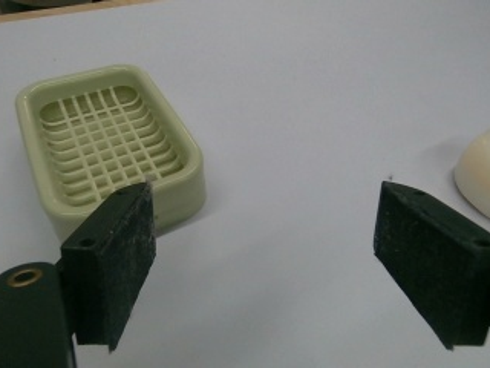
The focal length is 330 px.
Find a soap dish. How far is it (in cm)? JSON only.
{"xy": [109, 141], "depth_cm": 20.7}
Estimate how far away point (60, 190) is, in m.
0.171
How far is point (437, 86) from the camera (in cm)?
30.6
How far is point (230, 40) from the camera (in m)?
0.336
